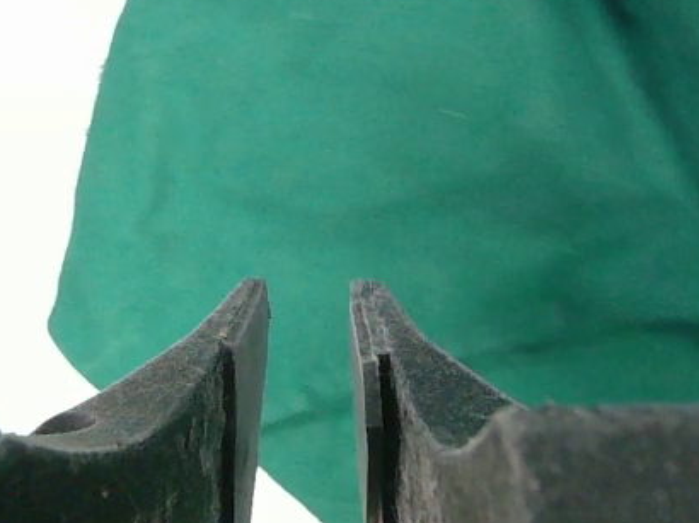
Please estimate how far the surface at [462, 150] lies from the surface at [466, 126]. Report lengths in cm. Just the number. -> 0.6
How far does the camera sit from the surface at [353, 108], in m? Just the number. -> 0.194
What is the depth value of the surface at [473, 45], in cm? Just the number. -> 17.1
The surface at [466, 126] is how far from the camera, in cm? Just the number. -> 17.6
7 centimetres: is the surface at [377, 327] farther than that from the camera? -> Yes.
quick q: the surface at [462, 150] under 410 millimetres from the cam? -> Yes.
